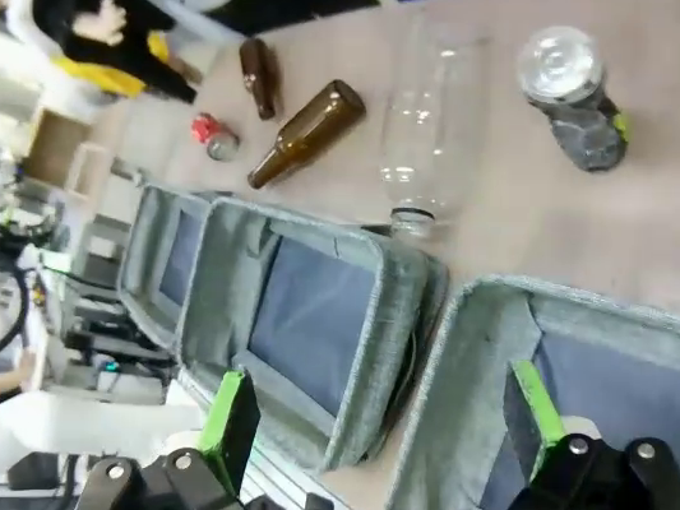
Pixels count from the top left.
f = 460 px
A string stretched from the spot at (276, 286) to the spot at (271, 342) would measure 7.2 cm.
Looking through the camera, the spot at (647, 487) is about 7.1 cm away.
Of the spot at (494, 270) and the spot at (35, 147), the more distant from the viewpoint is the spot at (35, 147).
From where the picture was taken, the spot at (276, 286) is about 59.1 cm away.
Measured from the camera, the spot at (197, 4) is 87.6 cm away.
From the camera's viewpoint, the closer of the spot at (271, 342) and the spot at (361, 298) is the spot at (361, 298).
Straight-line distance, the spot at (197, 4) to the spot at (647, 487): 106.8 cm.
